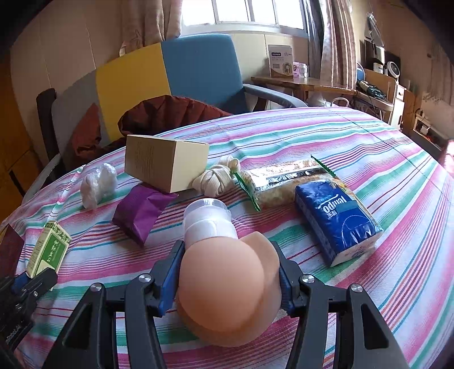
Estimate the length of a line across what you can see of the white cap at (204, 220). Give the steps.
True span ≈ 3.4 cm
Opposite edges: (182, 225), (230, 216)
Apparent span = √((230 - 182)² + (225 - 216)²) = 49 px
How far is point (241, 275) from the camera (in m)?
0.080
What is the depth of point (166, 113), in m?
0.451
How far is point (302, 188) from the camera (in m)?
0.140
